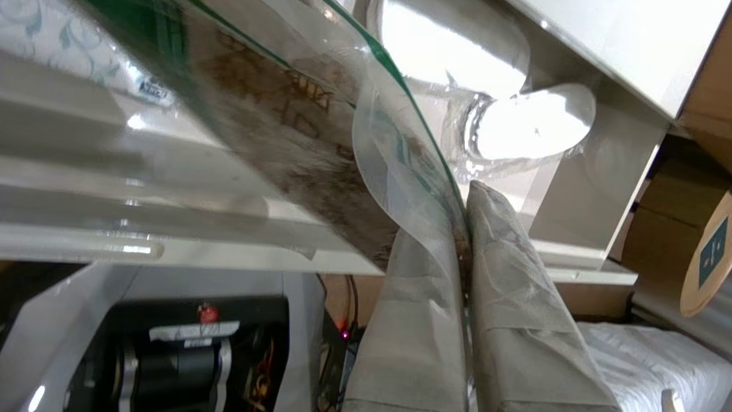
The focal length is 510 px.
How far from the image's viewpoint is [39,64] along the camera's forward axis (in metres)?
0.401

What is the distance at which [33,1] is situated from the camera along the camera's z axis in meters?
0.378

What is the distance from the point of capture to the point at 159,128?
1.528ft

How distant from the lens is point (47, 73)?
40.7 cm

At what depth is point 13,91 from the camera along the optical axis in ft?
1.319

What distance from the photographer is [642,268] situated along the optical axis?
110.6cm

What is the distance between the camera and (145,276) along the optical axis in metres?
0.691

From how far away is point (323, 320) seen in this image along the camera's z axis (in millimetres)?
907

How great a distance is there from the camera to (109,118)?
445 millimetres

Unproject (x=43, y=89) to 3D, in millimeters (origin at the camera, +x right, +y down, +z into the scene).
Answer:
(-245, -88, 411)
